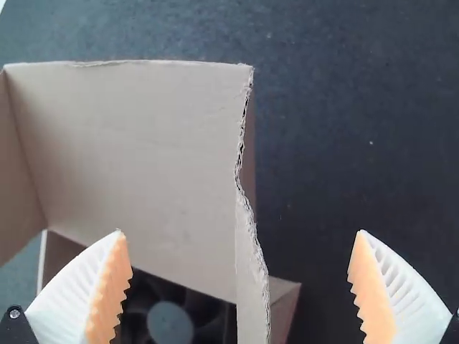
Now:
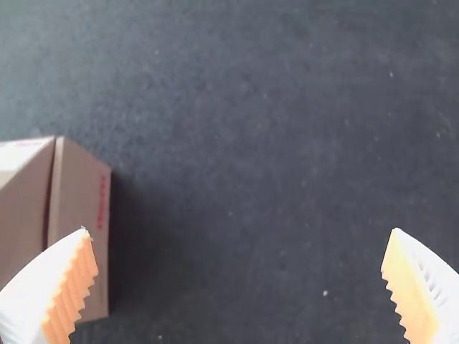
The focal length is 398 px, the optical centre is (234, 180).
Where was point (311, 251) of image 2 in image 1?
out of view
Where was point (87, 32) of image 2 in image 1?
[273, 77]
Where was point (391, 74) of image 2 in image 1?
out of view
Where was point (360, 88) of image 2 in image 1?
out of view
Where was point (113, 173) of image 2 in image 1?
[302, 290]
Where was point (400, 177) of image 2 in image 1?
out of view
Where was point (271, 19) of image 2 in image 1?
out of view
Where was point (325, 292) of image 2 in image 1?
out of view
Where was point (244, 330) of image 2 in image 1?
out of view
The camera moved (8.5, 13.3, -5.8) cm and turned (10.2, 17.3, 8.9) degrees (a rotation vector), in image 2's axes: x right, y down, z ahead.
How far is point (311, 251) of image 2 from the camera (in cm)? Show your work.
Match in image 1: out of view, so can't triangulate
Estimated depth ≈ 29.1 cm
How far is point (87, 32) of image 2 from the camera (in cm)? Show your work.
Match in image 1: (273, 77)
Lens distortion: too large to triangulate
Estimated depth ≈ 36.4 cm
